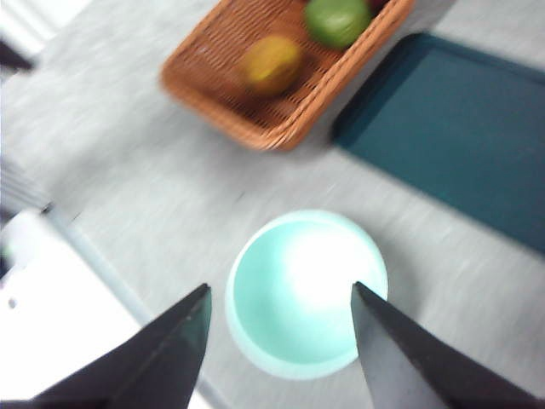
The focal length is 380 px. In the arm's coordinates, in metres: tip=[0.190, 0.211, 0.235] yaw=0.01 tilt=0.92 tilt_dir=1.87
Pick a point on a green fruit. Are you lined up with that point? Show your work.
Green fruit: pixel (335, 21)
Spot straight below the gripper: (373, 366)
Error right in the picture ≈ 0.006 m, after correcting for the viewing angle (in raw pixels, the point is left of the landing spot)
Error up in the picture ≈ 0.309 m
Picture right, in the arm's axes = (cos(yaw), sin(yaw)) = (cos(0.01), sin(0.01)) = (1.000, 0.010)
Picture up, in the arm's axes = (-sin(yaw), cos(yaw)) = (-0.010, 1.000)
Move = error right × picture right + error up × picture up = 0.006 × (1.000, 0.010) + 0.309 × (-0.010, 1.000) = (0.003, 0.309) m
Target = tip + move = (0.190, 0.211) + (0.003, 0.309) = (0.193, 0.520) m
Distance to move = √(0.003² + 0.309²) = 0.309 m
Lined up (within 0.02 m)? 0.309 ≥ 0.02, so no
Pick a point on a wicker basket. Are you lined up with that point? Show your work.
Wicker basket: pixel (199, 76)
Spot straight below the gripper: (373, 366)
Error right in the picture ≈ -0.161 m
Error up in the picture ≈ 0.316 m
Picture right, in the arm's axes = (cos(yaw), sin(yaw)) = (cos(0.01), sin(0.01)) = (1.000, 0.010)
Picture up, in the arm's axes = (-sin(yaw), cos(yaw)) = (-0.010, 1.000)
Move = error right × picture right + error up × picture up = -0.161 × (1.000, 0.010) + 0.316 × (-0.010, 1.000) = (-0.164, 0.314) m
Target = tip + move = (0.190, 0.211) + (-0.164, 0.314) = (0.026, 0.525) m
Distance to move = √((-0.164)² + 0.314²) = 0.354 m
Lined up (within 0.02 m)? 0.354 ≥ 0.02, so no
